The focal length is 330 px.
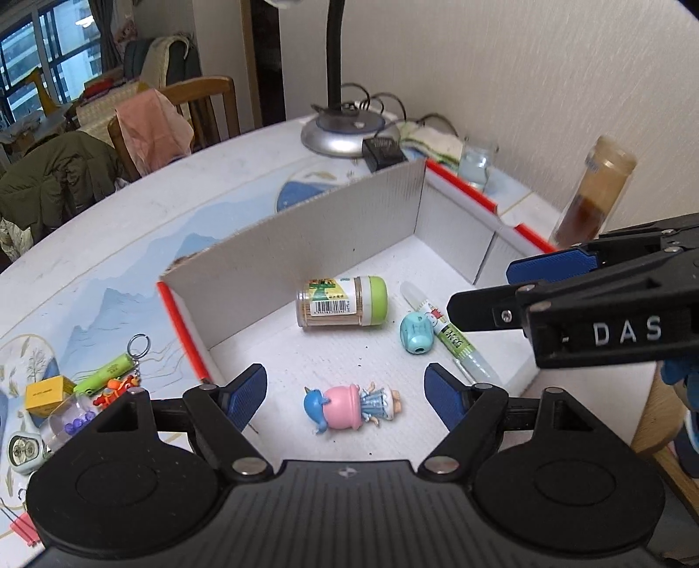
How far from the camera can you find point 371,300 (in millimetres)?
288

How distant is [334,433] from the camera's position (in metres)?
0.254

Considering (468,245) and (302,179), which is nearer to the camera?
(468,245)

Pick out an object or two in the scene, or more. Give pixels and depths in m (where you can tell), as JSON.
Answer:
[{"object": "green keychain", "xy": [112, 367], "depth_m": 0.265}, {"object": "bench", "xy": [153, 205], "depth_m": 0.446}, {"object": "cardboard box", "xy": [306, 245], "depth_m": 0.296}, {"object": "glue stick", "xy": [450, 336], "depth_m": 0.293}, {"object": "yellow block", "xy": [45, 391]}]

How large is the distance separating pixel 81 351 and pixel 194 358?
0.250 meters

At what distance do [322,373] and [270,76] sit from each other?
11.203ft

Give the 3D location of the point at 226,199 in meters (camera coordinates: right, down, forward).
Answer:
(-0.175, -0.136, 0.447)

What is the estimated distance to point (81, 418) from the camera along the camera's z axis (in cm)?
23.3

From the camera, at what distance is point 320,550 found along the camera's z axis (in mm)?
39

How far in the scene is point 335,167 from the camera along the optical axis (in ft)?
1.630

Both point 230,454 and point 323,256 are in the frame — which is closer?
point 230,454

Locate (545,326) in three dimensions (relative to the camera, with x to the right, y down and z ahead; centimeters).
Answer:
(6.1, 1.1, 8.7)

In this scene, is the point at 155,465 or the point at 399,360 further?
the point at 399,360

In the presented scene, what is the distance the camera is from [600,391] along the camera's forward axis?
26.7 centimetres

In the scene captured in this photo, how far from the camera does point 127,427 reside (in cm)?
7.3

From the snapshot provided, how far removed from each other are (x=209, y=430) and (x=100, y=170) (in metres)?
1.198

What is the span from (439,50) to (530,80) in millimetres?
207

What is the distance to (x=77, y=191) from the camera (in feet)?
2.740
